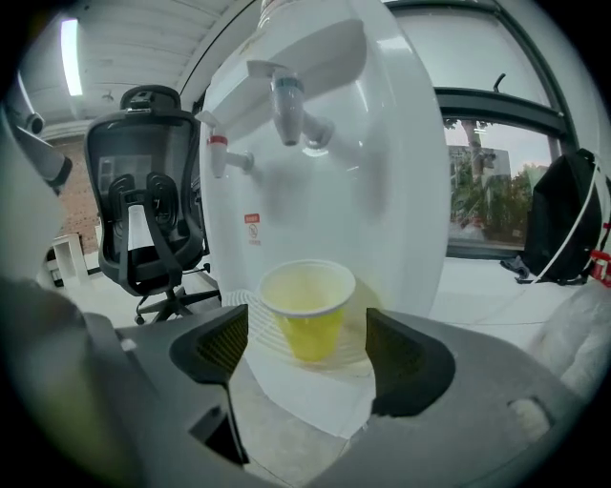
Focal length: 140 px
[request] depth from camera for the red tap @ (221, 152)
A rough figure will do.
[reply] approx. 0.13 meters
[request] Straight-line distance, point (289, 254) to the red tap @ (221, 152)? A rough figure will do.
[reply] approx. 0.14 meters
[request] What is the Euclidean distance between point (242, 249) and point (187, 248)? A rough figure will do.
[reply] approx. 0.49 meters
